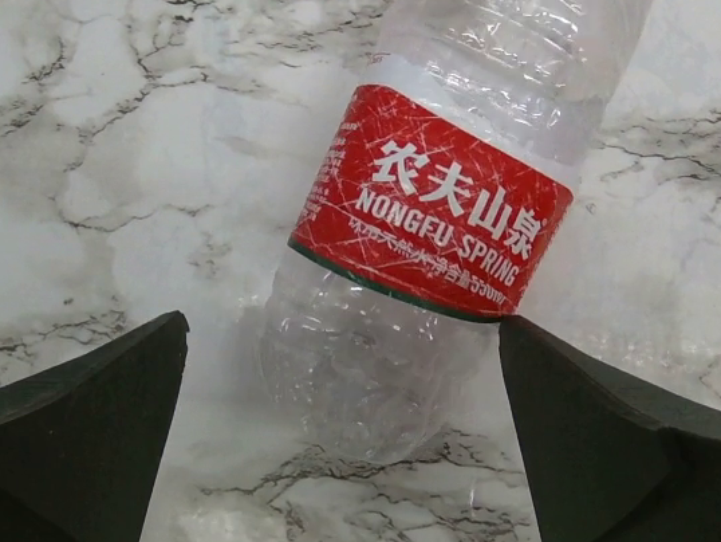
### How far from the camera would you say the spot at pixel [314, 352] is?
146 millimeters, roughly.

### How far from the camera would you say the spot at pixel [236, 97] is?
191 millimeters, roughly.

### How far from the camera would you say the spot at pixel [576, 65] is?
136 millimeters, roughly.

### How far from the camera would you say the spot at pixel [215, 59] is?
192 millimeters, roughly.

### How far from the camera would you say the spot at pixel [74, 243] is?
192 millimeters, roughly.

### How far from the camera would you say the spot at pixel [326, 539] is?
182 millimeters, roughly.

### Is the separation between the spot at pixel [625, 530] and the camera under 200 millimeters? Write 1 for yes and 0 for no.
1

